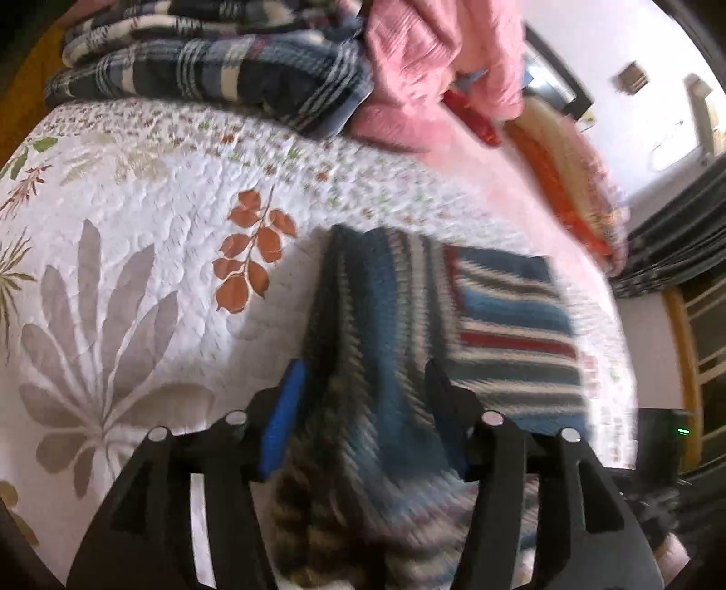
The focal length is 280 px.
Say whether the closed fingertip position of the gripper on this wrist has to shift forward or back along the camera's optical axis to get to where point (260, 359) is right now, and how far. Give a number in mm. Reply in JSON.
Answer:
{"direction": "forward", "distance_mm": 25}

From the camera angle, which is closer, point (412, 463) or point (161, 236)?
point (412, 463)

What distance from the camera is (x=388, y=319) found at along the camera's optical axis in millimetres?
157

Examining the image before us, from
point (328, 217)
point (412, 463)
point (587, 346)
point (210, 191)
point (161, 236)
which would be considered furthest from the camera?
point (587, 346)

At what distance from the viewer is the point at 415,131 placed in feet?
0.949

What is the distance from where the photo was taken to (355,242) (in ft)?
0.638

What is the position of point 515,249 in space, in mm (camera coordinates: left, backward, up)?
(-236, -385, 76)

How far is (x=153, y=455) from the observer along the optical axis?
0.052 meters

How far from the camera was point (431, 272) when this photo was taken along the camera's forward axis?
18.7 centimetres

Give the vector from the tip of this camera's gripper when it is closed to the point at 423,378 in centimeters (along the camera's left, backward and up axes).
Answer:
(-3.2, -1.2, -0.8)

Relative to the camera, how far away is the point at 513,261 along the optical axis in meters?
0.223

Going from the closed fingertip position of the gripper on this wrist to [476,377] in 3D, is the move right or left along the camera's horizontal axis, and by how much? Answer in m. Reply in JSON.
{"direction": "right", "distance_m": 0.067}

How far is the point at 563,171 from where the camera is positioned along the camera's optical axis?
62.4cm

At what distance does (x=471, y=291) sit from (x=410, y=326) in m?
0.062

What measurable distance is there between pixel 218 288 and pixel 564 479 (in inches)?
7.42

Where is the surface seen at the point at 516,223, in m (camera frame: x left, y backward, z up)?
(-0.279, -0.446, 0.137)

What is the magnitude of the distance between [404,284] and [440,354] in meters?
0.050

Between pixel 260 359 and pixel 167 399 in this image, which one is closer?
pixel 167 399

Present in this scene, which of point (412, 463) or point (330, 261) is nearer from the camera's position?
point (412, 463)

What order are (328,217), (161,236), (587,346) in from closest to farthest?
(161,236) → (328,217) → (587,346)

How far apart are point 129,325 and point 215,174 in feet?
0.437

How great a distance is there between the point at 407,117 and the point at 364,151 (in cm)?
6.9

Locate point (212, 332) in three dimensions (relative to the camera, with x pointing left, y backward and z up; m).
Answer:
(0.090, -0.146, -0.020)

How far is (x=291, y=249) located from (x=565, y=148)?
908mm

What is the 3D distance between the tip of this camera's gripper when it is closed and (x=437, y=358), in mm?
47

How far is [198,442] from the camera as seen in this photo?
0.065 m

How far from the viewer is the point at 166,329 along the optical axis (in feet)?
0.435
